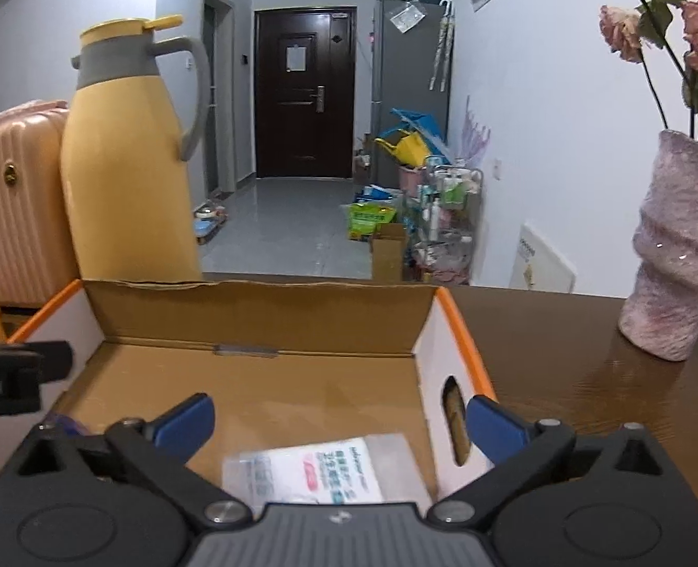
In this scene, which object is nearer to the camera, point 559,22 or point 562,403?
point 562,403

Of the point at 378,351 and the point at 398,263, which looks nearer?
the point at 378,351

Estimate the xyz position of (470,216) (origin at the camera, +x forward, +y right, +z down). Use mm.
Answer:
(1902, 618, -344)

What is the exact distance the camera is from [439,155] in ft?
6.914

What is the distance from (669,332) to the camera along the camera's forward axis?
31.9 cm

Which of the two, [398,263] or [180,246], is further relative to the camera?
[398,263]

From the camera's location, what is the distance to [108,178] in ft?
0.997

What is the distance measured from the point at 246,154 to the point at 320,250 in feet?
7.393

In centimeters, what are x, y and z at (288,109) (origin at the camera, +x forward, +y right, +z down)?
(421.0, -70.2, -205.2)

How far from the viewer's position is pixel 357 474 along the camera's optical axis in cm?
15.0

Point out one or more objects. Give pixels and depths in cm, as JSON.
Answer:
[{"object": "table", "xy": [601, 399], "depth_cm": 28.4}]

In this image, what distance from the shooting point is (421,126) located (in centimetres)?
223.8

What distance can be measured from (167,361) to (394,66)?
276.8cm

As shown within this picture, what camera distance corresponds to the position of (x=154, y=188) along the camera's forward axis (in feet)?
1.091

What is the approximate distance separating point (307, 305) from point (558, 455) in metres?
0.259

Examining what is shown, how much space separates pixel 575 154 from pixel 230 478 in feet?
3.771

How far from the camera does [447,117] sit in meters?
2.615

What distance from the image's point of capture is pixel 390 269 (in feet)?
6.810
